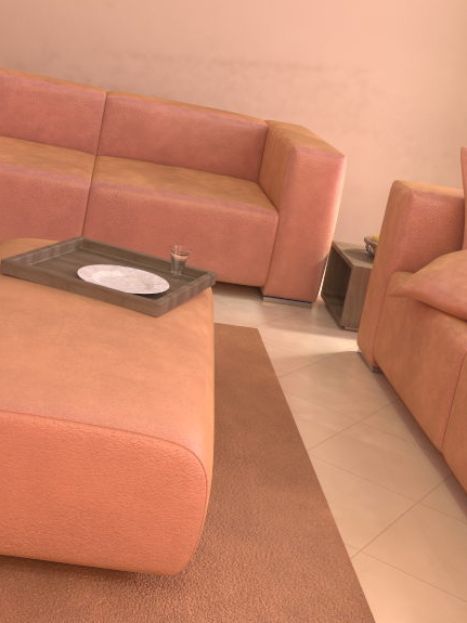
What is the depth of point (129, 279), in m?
2.510
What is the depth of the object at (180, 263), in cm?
266.9
